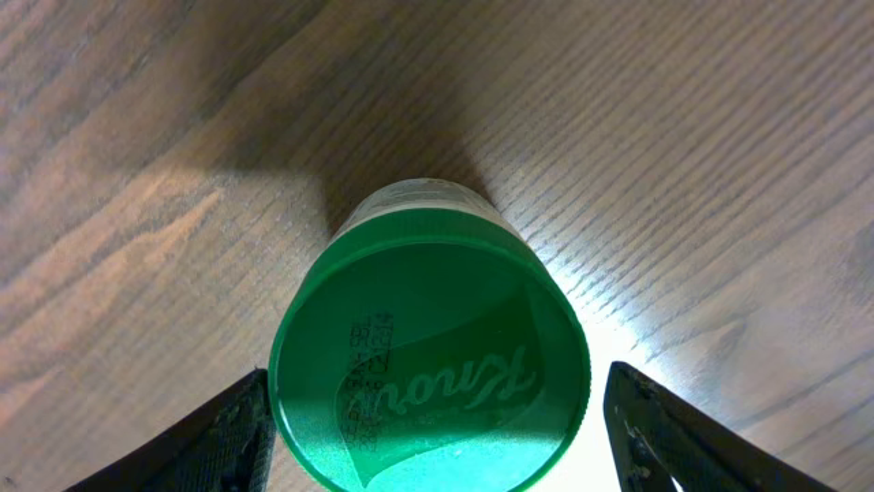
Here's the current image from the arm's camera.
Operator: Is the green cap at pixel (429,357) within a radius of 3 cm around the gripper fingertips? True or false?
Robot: True.
